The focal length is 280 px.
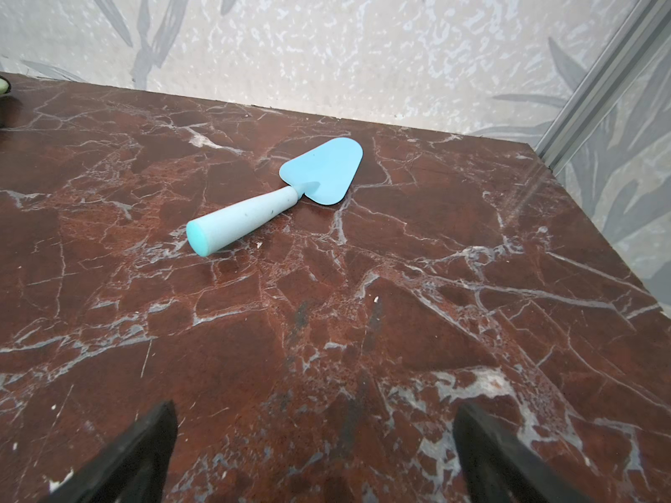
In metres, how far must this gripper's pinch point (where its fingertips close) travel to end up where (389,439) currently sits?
0.088

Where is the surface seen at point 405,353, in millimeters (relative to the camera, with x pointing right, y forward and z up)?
(45, 193, -64)

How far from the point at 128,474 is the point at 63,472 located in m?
0.106

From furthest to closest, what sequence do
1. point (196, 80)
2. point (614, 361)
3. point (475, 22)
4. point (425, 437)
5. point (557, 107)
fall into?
point (557, 107)
point (196, 80)
point (475, 22)
point (614, 361)
point (425, 437)

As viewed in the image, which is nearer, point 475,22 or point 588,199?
point 475,22

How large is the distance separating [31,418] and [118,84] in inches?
16.91

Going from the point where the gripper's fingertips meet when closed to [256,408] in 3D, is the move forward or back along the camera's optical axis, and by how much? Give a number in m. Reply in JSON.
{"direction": "forward", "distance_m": 0.062}

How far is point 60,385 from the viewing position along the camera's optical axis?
0.142m

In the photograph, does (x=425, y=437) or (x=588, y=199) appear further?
(x=588, y=199)

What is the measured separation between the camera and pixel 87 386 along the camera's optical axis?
145mm

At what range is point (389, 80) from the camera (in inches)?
15.47

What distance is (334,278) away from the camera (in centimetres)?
22.1

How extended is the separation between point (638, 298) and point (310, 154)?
31.4cm

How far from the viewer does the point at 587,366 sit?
0.212 metres

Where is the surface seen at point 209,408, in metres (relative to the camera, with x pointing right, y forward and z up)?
(-0.070, 0.150, -0.081)

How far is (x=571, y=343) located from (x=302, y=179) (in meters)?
0.248

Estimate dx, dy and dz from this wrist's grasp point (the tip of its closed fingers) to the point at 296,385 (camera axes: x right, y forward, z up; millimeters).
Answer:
(-15, 73, -24)

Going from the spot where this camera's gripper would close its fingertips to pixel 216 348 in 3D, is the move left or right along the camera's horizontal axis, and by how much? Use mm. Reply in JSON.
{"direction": "left", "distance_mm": 66}

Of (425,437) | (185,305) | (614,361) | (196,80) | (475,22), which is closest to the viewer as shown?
(425,437)

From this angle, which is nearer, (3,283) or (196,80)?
(3,283)

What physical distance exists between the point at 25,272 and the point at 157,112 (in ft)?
0.774

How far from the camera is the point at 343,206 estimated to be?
0.912 feet

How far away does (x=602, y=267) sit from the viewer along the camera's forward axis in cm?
28.3

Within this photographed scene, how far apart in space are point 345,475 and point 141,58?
1.635 ft

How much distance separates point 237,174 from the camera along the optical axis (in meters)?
0.284

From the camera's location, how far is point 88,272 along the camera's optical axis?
0.187m

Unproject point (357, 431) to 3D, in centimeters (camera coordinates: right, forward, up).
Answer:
(1.1, 15.8, -9.3)
